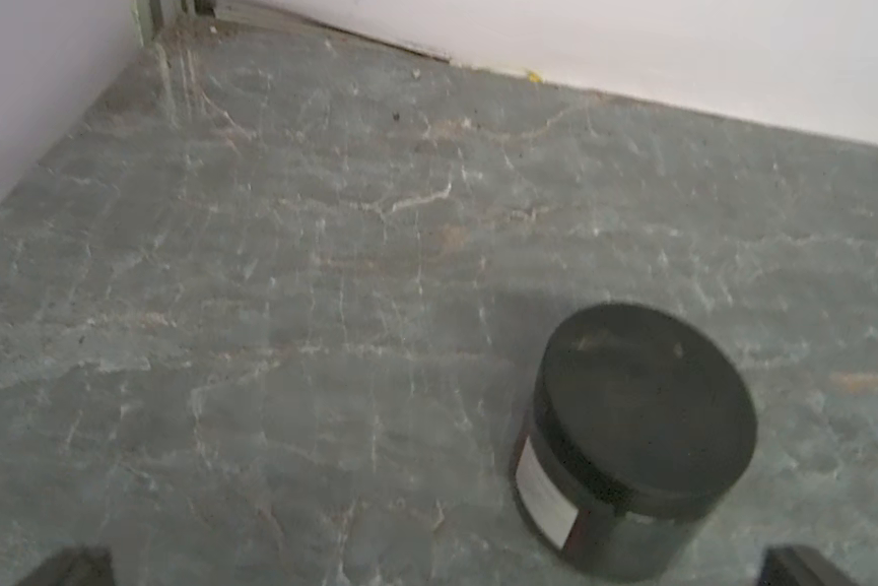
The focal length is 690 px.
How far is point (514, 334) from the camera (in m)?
0.304
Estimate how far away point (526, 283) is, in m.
0.327
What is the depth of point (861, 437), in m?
0.283
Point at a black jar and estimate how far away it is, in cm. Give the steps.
Pixel: (639, 435)
Edge pixels: (542, 538), (701, 334)
Size in pixels = √((701 − 542)² + (538 − 334)²) = 259 px
Real size ≈ 8.4 cm
Depth = focal length × real size / size in pixels = 690 × 8.4 / 259 = 22.4 cm
